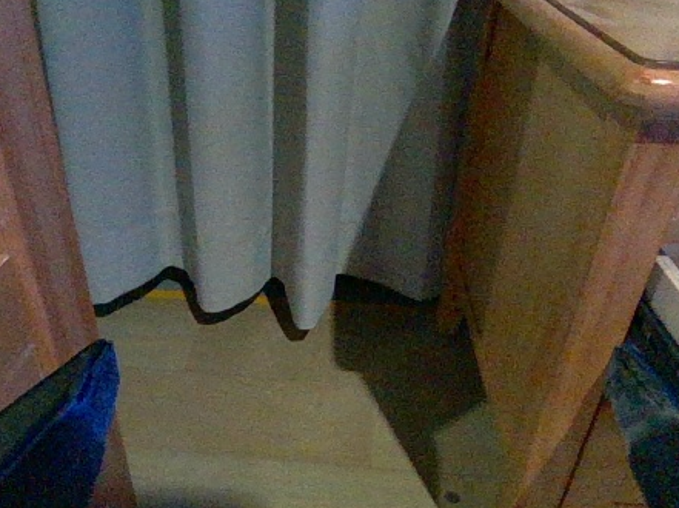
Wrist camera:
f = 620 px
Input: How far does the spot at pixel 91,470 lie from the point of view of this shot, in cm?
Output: Looks like 9 cm.
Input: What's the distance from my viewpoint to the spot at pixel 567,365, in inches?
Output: I'd estimate 17 in.
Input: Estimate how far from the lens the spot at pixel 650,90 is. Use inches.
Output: Estimated at 12 in.
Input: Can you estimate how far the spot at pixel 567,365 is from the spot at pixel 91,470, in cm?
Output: Around 38 cm.
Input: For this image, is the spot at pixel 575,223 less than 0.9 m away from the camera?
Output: yes
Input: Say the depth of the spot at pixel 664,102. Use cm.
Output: The depth is 31 cm.
